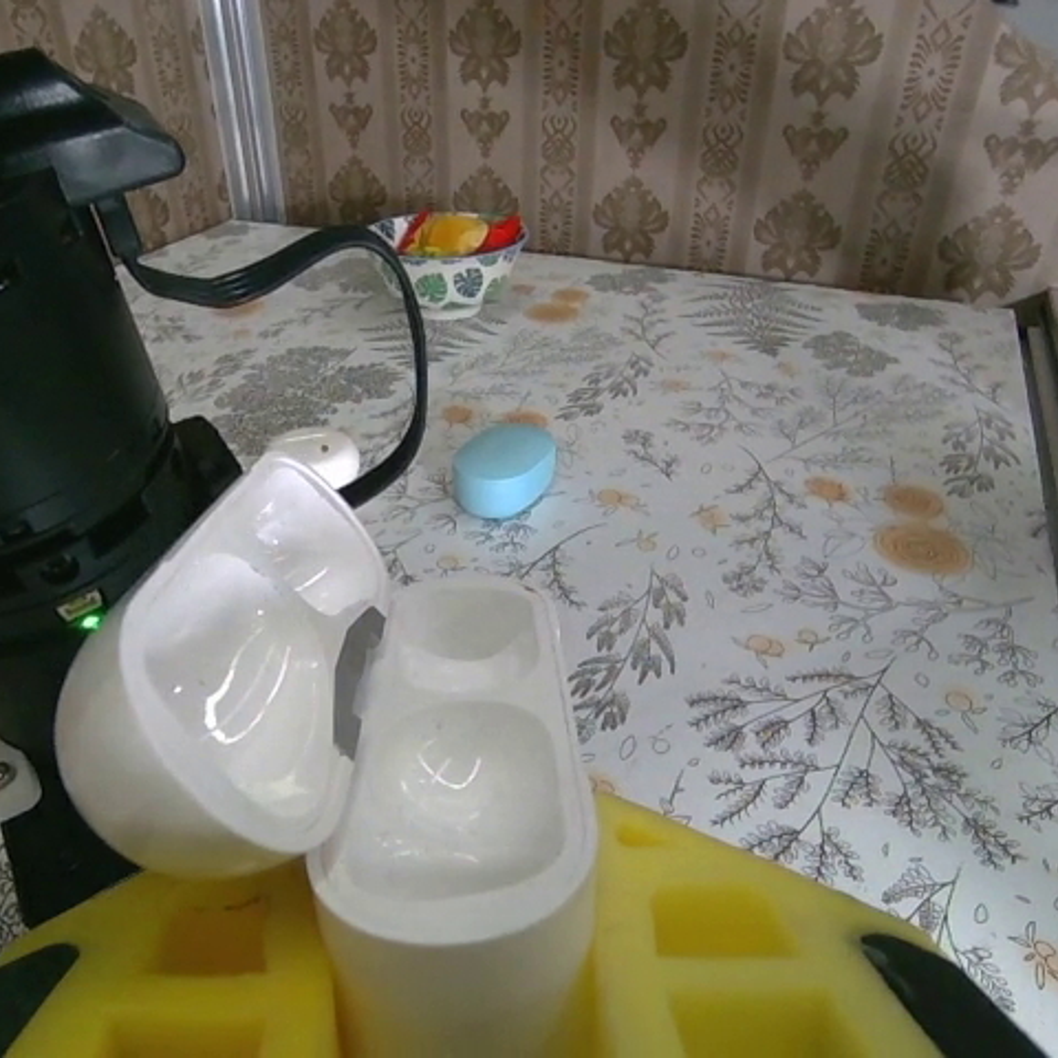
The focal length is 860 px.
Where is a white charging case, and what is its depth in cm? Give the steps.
Position in the image: (457, 816)
Opposite edges: (150, 574), (589, 940)
Size in the image = sqrt((589 - 150)^2 + (940 - 574)^2) = 572 px
Physical size: about 4.1 cm
Distance = focal length * physical size / size in the image = 860 * 4.1 / 572 = 6.2 cm
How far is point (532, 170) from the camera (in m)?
0.774
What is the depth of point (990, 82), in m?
0.597
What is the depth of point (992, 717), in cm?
29.5
